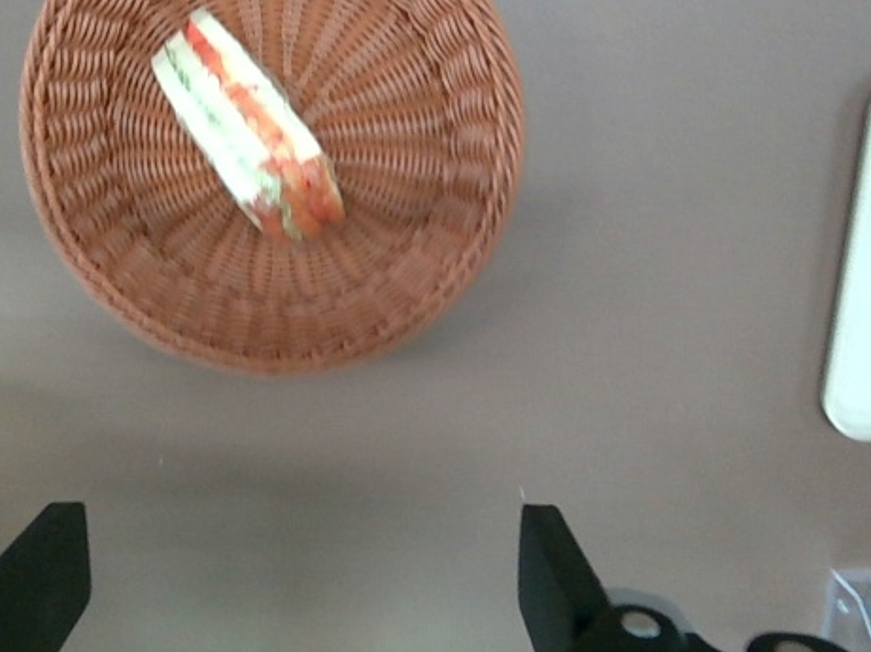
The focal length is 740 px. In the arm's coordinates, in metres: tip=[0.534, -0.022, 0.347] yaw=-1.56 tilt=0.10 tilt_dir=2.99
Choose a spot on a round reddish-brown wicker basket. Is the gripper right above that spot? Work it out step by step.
Round reddish-brown wicker basket: at (395, 269)
Where the gripper would land: (350, 228)
Error right in the image ≈ 0.030 m
Error up in the image ≈ -0.026 m
Image right, in the arm's axes = (cos(yaw), sin(yaw)) = (cos(-1.56), sin(-1.56)) = (0.011, -1.000)
Image up, in the arm's axes = (-sin(yaw), cos(yaw)) = (1.000, 0.011)
Move = error right × image right + error up × image up = 0.030 × (0.011, -1.000) + (-0.026) × (1.000, 0.011) = (-0.026, -0.030) m
Goal = tip + move = (0.534, -0.022) + (-0.026, -0.030) = (0.508, -0.052) m
Distance to move = √((-0.026)² + (-0.030)²) = 0.040 m
Lined up (within 0.02 m)? 0.040 ≥ 0.02, so no
